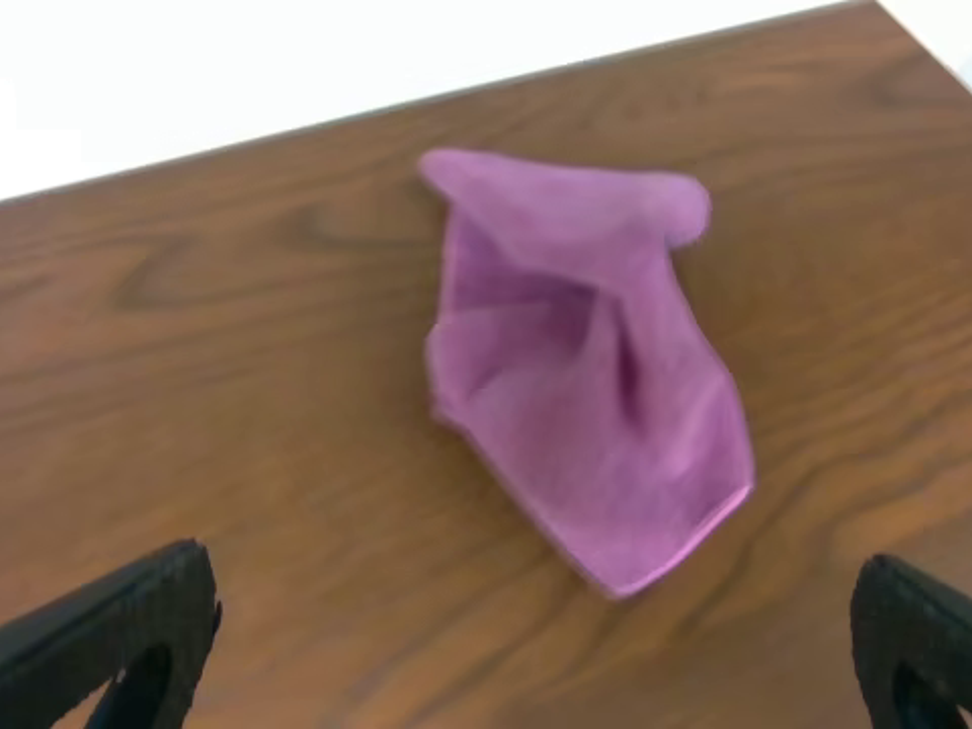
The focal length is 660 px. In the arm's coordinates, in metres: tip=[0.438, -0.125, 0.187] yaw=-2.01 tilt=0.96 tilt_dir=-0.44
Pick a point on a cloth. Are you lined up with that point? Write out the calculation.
Cloth: at (582, 381)
Going straight down, the gripper lands at: (524, 693)
Error right in the picture: about 0.024 m
Error up in the picture: about 0.123 m
Picture right, in the arm's axes = (cos(yaw), sin(yaw)) = (cos(-2.01), sin(-2.01)) = (-0.425, -0.905)
Picture up, in the arm's axes = (-sin(yaw), cos(yaw)) = (0.905, -0.425)
Move = error right * picture right + error up * picture up = 0.024 * (-0.425, -0.905) + 0.123 * (0.905, -0.425) = (0.101, -0.074) m
Goal = tip + move = (0.438, -0.125) + (0.101, -0.074) = (0.539, -0.199) m
Distance to move = sqrt(0.101^2 + (-0.074)^2) = 0.125 m
Lined up (within 0.02 m)? 0.125 >= 0.02, so no
